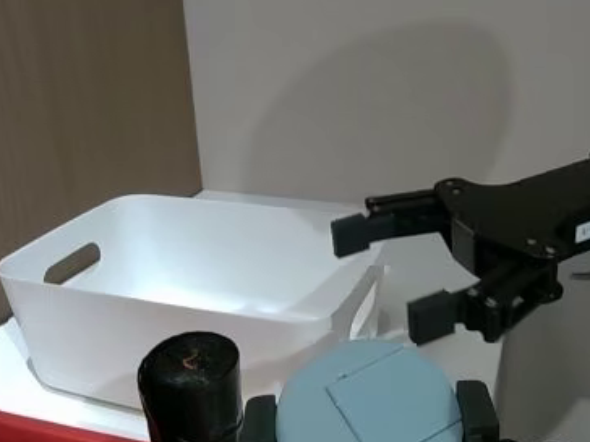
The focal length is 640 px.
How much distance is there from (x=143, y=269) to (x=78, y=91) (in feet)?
0.724

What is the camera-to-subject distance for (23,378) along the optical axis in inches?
23.08

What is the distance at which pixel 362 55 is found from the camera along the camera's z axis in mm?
843

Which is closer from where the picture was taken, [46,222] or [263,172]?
[46,222]

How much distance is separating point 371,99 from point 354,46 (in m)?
0.075

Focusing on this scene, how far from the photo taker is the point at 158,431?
306 millimetres

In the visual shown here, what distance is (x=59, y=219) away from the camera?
0.734 m

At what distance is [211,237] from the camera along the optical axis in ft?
2.186

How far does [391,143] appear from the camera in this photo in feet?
2.869

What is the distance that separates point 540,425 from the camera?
0.989 meters

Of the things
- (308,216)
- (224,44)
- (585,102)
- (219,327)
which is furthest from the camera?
(224,44)

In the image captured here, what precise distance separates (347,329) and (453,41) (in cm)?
46.1

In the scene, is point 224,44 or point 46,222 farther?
point 224,44

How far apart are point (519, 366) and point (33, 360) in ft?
2.317

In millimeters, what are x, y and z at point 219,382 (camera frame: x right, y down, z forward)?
(-35, 76, 306)

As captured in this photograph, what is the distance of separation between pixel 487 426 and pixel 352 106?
2.448 feet

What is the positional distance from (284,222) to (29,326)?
24.4cm

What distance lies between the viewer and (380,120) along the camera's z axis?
0.868m

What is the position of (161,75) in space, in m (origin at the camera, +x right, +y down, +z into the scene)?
(-0.181, -0.199, 0.880)

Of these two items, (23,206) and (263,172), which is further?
(263,172)

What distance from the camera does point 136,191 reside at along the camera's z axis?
0.860 m

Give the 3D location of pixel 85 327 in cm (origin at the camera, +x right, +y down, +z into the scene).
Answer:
(-16.1, 8.2, 50.7)

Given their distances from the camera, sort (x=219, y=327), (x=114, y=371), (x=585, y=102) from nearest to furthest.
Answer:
(x=219, y=327) → (x=114, y=371) → (x=585, y=102)
